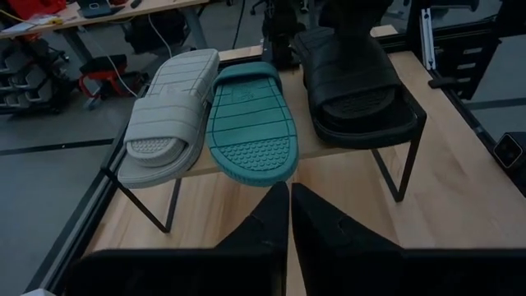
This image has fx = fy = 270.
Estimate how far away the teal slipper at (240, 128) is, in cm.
31.7
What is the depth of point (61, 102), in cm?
310.2
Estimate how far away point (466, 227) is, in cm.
39.3
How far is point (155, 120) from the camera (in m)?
0.364
